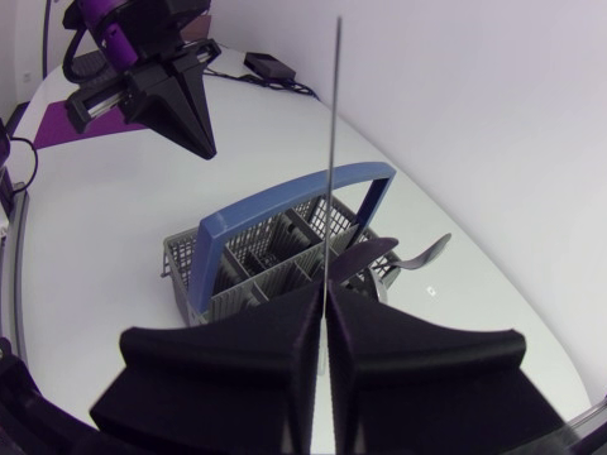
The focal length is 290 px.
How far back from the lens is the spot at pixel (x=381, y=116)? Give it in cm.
79.3 cm.
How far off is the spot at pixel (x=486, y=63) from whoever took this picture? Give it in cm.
49.6 cm.
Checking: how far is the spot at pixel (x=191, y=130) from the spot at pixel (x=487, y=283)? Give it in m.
0.623 m.
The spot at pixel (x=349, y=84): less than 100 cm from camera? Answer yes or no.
Yes.
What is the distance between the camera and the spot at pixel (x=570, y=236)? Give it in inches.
17.0 in.
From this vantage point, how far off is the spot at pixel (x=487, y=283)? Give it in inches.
20.9 in.
